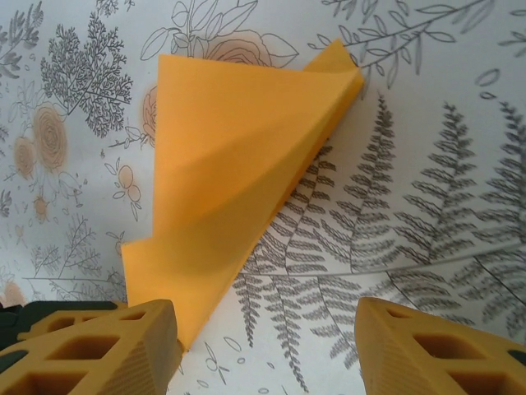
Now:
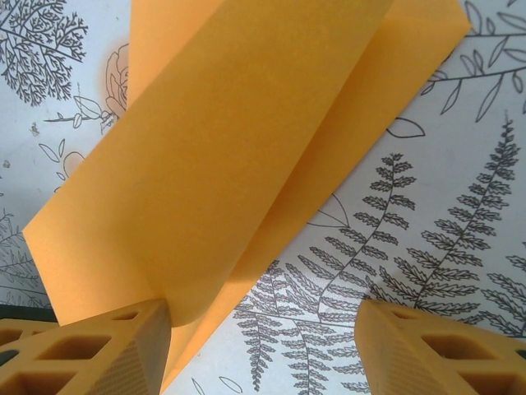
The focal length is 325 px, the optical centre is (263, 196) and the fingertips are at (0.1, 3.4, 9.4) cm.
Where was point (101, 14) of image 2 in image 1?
[140, 71]
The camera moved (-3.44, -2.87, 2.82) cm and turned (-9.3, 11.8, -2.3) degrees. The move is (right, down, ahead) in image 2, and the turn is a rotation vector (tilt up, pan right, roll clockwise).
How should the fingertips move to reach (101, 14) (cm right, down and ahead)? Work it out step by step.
Same point in image 1: (140, 71)
Lens distortion: small
With the camera's turn undone = (140, 71) rotated by (9.3, -11.8, 2.3) degrees = (47, -21)
Shift in x = 47 - 101 = -54 px
Pixels from centre = 47 - 263 = -216 px
Depth = (focal length * move right - pixels from centre * move ahead) / shift = (325 * (-3.44) - (-216) * 2.82) / (-54) = (-1118 - (-609.12)) / (-54) = -508.88 / (-54) = 9.4 cm
Right of the camera = (x - centre x) * depth / focal length = (101 - 263) * 9.4 / 325 = -4.7 cm
Down from the camera = (y - centre y) * depth / focal length = (14 - 196) * 9.4 / 325 = -5.3 cm
Offset = (right, down, depth) - fingertips = (-4.7, -5.3, 9.4) - (0.1, 3.4, 9.4) = (-4.8, -8.7, 0.0) cm
Between the fingers? no
